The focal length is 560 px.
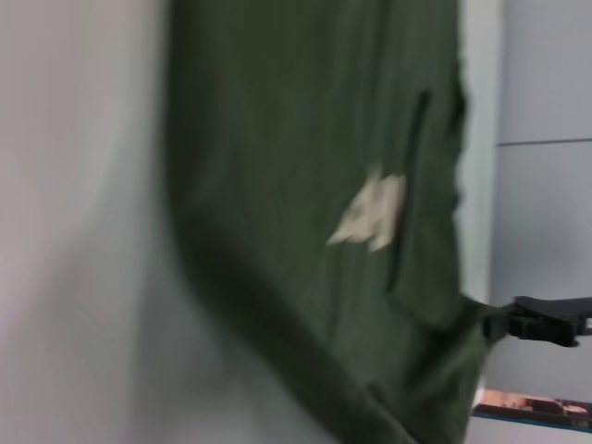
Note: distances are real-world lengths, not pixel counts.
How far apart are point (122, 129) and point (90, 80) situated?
18 mm

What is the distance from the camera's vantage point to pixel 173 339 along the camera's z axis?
0.197m

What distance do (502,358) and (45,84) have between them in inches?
35.92

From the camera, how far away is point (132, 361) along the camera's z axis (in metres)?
0.180

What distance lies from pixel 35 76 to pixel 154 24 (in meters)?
0.052

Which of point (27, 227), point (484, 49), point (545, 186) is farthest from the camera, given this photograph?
point (545, 186)

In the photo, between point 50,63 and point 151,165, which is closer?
point 50,63

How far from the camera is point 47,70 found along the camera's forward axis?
0.480 feet

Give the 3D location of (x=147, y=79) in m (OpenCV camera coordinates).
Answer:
(-0.045, -0.047, 0.180)

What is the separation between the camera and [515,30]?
0.914 meters

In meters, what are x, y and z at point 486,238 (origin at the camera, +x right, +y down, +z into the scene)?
(0.271, 0.017, 0.782)

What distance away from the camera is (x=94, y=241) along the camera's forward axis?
163 millimetres

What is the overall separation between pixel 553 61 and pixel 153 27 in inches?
33.69

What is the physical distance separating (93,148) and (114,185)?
1.3 cm

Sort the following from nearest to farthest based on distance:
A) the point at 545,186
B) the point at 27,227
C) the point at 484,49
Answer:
the point at 27,227 → the point at 484,49 → the point at 545,186

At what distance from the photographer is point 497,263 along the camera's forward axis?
904mm

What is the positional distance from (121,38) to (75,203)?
5.2 centimetres

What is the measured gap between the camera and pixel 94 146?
161 millimetres

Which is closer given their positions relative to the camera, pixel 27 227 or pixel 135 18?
pixel 27 227

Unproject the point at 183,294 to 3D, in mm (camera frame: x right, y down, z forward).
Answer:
(-38, 25, 202)

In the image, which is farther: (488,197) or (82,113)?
(488,197)

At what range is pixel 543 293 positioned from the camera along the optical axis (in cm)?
87.2

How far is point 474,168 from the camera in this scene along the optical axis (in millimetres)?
673
